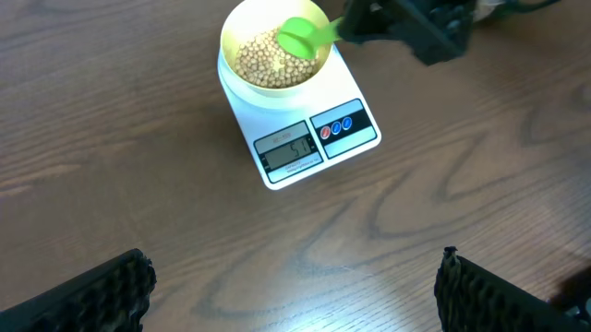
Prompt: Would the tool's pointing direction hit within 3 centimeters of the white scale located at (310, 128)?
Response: No

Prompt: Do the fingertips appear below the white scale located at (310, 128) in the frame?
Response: Yes

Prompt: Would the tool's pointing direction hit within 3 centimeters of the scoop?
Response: No

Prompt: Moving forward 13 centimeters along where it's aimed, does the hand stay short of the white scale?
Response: Yes

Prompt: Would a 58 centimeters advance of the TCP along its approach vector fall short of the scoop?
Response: No

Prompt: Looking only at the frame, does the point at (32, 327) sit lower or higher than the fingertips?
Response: Lower

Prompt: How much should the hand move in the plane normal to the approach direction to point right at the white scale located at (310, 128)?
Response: 1.5 centimeters right, 4.5 centimeters down

